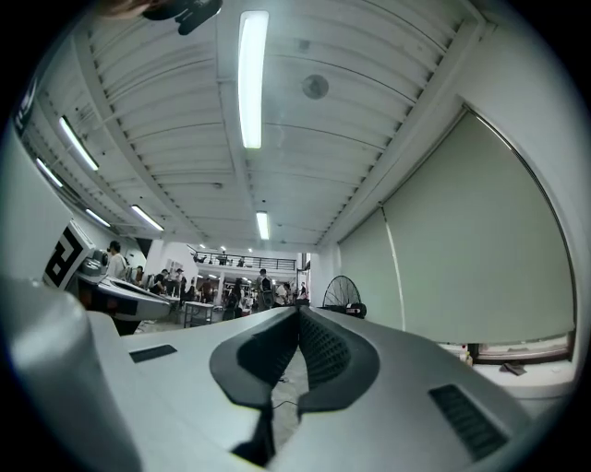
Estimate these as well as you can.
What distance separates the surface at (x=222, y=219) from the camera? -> 3394 mm.
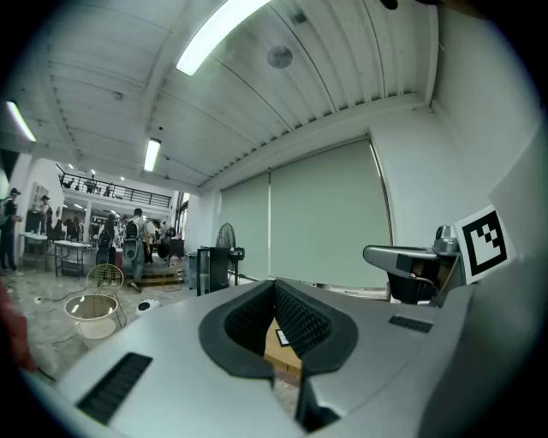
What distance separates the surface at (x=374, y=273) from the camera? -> 1295 mm.
